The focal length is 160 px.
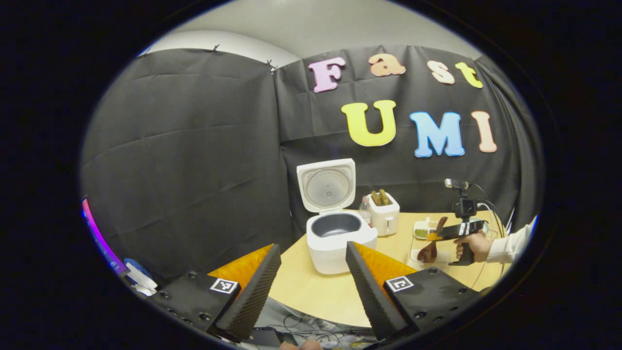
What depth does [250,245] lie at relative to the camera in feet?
2.877

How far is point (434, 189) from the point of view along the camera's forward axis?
0.791 metres

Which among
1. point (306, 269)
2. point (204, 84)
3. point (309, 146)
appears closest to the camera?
point (306, 269)

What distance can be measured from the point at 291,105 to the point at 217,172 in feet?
2.661

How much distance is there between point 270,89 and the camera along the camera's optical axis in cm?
109.8

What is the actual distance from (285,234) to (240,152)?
77.7cm

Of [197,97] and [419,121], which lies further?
[419,121]

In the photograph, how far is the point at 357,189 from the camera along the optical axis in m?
1.040

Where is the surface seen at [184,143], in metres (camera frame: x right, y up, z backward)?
(-0.647, 0.196, -0.571)

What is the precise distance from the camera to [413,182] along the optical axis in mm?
860

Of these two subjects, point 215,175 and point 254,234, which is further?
point 254,234

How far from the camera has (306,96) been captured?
1051 mm

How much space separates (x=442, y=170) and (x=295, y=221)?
4.024ft

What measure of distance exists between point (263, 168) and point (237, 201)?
32.3 cm

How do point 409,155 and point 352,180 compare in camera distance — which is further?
point 409,155

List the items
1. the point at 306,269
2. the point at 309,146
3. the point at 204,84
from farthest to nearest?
the point at 309,146 → the point at 204,84 → the point at 306,269

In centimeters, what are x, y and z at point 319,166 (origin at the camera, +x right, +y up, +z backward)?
(2.9, 4.8, -64.3)

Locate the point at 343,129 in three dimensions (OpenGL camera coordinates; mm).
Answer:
(215, 366, -991)

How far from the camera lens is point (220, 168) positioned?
768 millimetres

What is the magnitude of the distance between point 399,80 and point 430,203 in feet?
3.156

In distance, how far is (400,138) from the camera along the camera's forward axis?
2.735 feet

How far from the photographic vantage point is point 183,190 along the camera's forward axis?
1.863 ft

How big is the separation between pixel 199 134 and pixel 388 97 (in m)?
1.158
